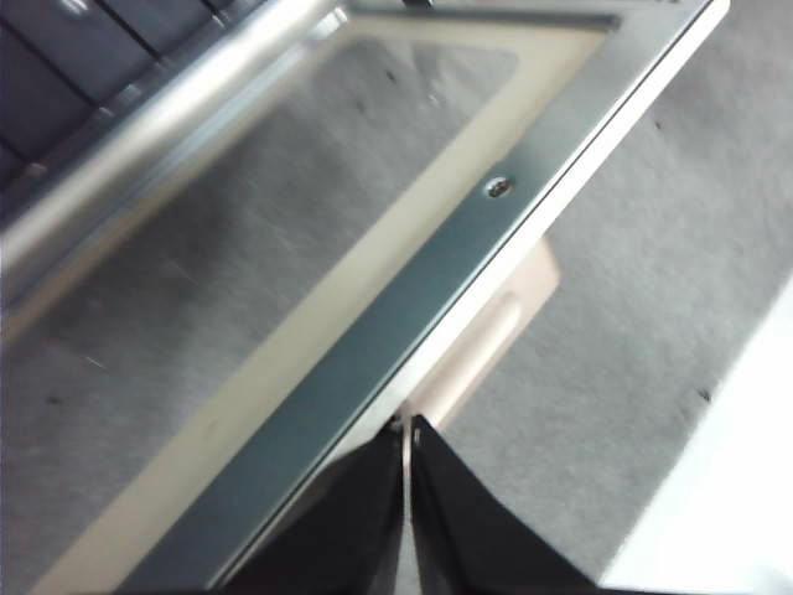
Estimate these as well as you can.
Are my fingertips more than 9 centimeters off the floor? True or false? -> True
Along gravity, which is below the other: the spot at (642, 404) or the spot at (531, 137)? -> The spot at (642, 404)
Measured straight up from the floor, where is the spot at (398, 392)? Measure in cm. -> 17.3 centimeters
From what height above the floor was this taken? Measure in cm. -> 27.5 centimeters
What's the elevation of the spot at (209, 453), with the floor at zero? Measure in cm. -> 15.0 centimeters
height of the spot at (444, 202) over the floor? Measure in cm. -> 15.3 centimeters
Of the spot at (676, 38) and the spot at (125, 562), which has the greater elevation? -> The spot at (676, 38)
